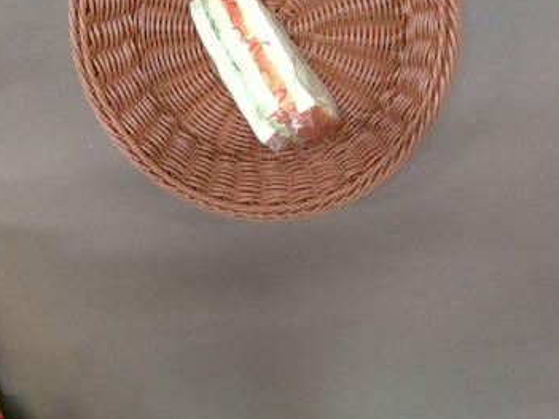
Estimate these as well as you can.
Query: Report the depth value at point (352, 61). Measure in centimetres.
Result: 51.0 centimetres.
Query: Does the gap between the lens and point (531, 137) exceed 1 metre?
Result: No.
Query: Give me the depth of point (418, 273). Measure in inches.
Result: 22.9 inches.
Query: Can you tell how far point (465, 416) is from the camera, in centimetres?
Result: 63.2 centimetres.
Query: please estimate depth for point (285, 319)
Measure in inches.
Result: 24.0 inches.
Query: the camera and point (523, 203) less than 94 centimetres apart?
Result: Yes.
